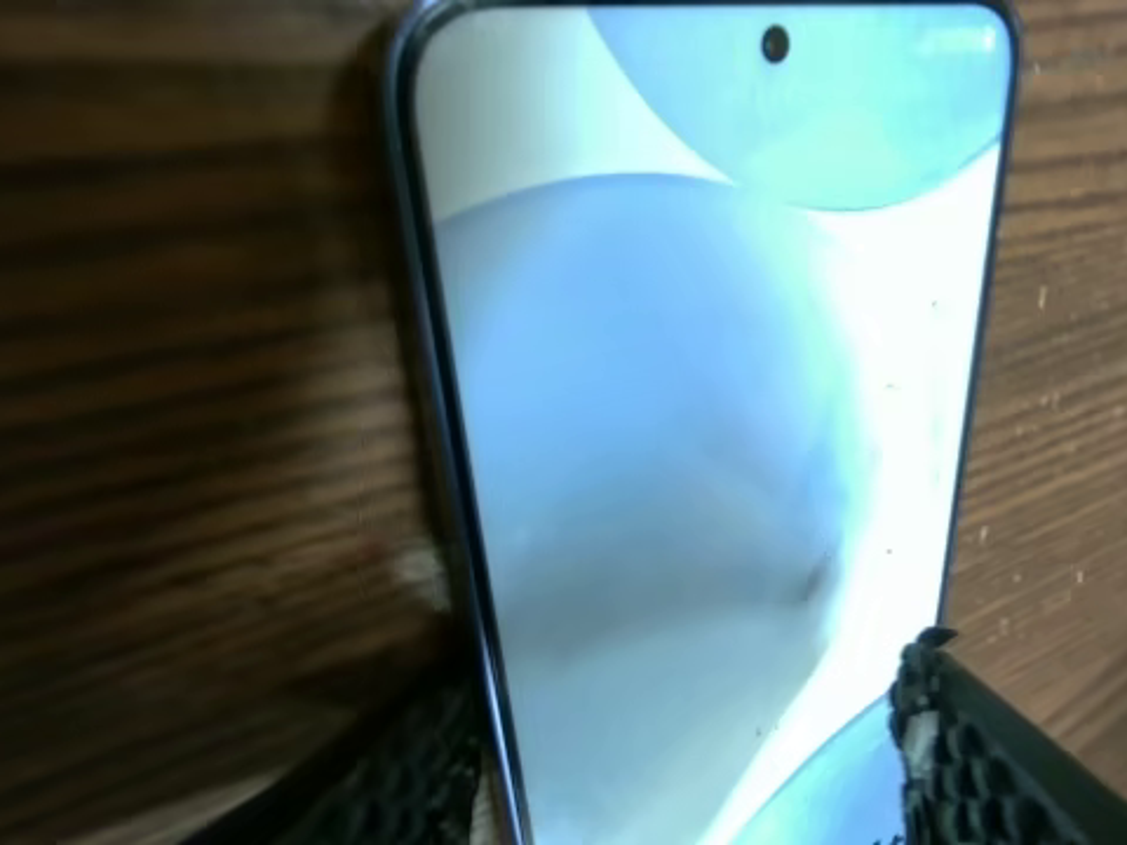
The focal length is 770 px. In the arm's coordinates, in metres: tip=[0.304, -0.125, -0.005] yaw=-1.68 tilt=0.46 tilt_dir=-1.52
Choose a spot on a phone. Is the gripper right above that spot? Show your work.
Phone: at (700, 174)
Going straight down, the gripper lands at: (630, 663)
Gap right in the image ≈ 0.007 m
Gap up in the image ≈ 0.061 m
Image right, in the arm's axes = (cos(yaw), sin(yaw)) = (cos(-1.68), sin(-1.68)) = (-0.109, -0.994)
Image up, in the arm's axes = (-sin(yaw), cos(yaw)) = (0.994, -0.109)
Move = gap right × image right + gap up × image up = 0.007 × (-0.109, -0.994) + 0.061 × (0.994, -0.109) = (0.060, -0.014) m
Target = tip + move = (0.304, -0.125) + (0.060, -0.014) = (0.364, -0.139) m
Distance to move = √(0.060² + (-0.014)²) = 0.062 m
Lined up (within 0.02 m)? 0.062 ≥ 0.02, so no
